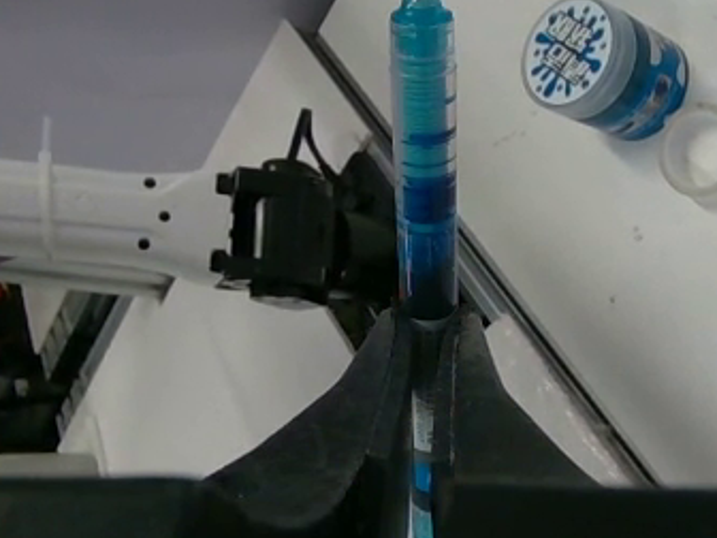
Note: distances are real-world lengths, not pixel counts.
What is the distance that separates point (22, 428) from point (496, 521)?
3.161m

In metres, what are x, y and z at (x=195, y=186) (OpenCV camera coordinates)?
(-0.094, -0.048, 0.501)

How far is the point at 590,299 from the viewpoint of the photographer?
1.574 feet

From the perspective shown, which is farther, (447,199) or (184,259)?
(184,259)

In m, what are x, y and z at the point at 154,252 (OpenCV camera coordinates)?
(-0.114, -0.010, 0.494)

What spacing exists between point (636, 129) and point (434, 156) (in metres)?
0.365

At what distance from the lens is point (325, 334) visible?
67.7 centimetres

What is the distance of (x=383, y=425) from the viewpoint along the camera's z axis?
94mm

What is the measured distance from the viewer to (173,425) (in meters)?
0.852

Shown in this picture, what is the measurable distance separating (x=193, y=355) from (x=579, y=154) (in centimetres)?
47.5

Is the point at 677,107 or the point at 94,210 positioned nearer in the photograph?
the point at 677,107

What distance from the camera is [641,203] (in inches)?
18.10

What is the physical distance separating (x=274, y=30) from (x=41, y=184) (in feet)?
1.205

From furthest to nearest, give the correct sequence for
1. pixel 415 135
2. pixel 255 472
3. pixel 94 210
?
pixel 94 210, pixel 415 135, pixel 255 472

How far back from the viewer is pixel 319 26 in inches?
31.53

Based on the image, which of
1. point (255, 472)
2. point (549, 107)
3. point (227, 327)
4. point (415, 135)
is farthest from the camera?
point (227, 327)

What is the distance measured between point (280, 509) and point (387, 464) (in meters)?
0.017

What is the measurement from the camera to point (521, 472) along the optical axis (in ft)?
0.257

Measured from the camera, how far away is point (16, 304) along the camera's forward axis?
1.484 m

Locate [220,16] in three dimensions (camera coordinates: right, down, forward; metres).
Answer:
(-0.122, -0.226, 0.757)

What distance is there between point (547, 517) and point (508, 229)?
0.514 m

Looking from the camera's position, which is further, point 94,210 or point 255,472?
point 94,210

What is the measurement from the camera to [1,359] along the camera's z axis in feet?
5.317
